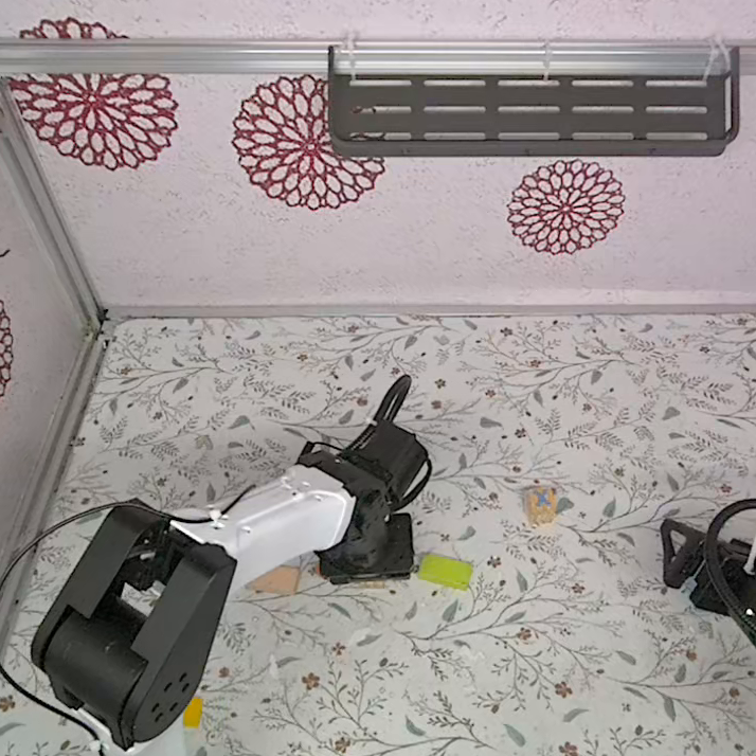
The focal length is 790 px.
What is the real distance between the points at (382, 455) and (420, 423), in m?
0.34
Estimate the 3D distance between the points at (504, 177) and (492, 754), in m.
0.74
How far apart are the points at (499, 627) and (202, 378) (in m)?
0.56
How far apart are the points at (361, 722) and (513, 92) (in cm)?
76.4
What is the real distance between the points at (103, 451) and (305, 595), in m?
0.36
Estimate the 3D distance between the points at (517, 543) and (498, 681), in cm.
17.2
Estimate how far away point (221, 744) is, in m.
0.83
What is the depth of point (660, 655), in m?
0.90
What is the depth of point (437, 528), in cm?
99.8
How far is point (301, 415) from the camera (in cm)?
111.6
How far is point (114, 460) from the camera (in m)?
1.07
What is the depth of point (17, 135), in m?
1.02
